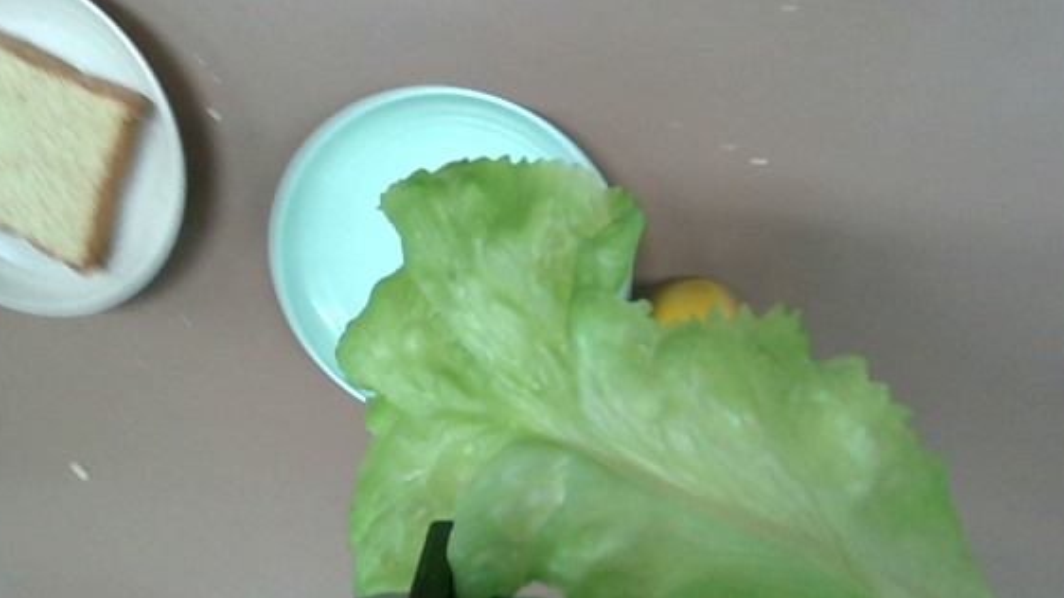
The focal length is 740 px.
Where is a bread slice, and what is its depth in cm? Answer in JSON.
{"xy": [21, 139], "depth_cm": 41.1}
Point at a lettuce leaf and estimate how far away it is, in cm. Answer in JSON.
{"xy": [729, 498], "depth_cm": 11.7}
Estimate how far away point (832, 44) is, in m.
0.368
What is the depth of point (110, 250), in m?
0.439
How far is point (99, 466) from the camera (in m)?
0.515
